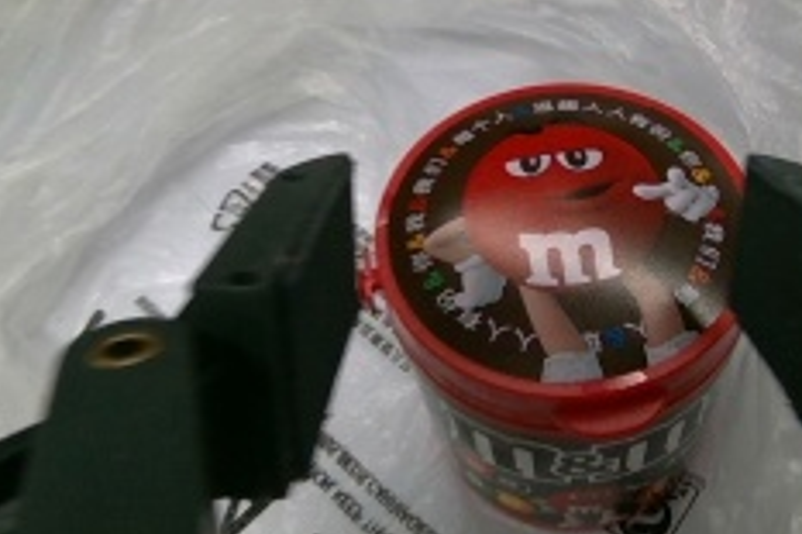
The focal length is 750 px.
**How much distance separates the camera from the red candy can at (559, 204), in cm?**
12.5 centimeters

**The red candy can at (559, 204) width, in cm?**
5.3 centimeters

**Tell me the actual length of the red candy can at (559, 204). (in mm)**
89 millimeters

